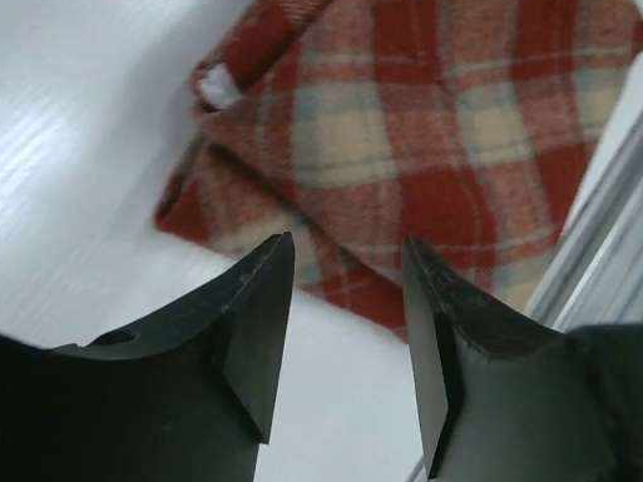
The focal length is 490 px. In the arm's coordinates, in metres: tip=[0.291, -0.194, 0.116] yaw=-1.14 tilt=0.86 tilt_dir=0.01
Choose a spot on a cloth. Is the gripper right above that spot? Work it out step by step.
Cloth: at (419, 80)
Where the gripper would land: (298, 214)
Offset right in the picture ≈ 0.059 m
Offset up in the picture ≈ 0.057 m
Picture right, in the arm's axes = (cos(yaw), sin(yaw)) = (cos(-1.14), sin(-1.14)) = (0.418, -0.909)
Picture up, in the arm's axes = (-sin(yaw), cos(yaw)) = (0.909, 0.418)
Move = offset right · picture right + offset up · picture up = 0.059 · (0.418, -0.909) + 0.057 · (0.909, 0.418) = (0.076, -0.030) m
New position = tip + move = (0.291, -0.194) + (0.076, -0.030) = (0.367, -0.224) m
Distance to move = √(0.076² + (-0.030)²) = 0.082 m
Lined up (within 0.02 m)? 0.082 ≥ 0.02, so no
